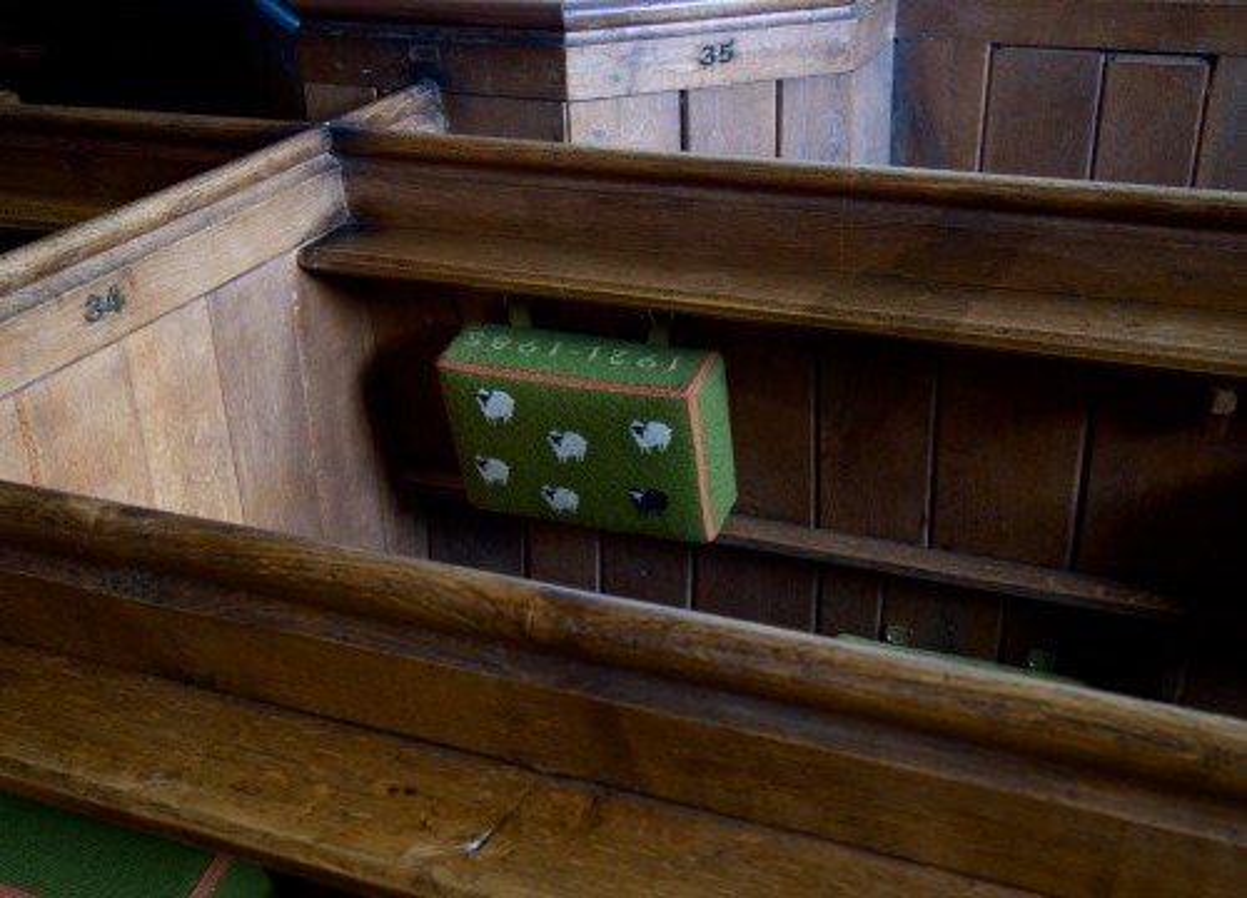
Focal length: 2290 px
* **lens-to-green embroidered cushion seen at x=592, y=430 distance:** 279 centimetres
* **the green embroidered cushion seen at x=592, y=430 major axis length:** 37 centimetres
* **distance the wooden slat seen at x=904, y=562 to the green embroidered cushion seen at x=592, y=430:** 43 centimetres
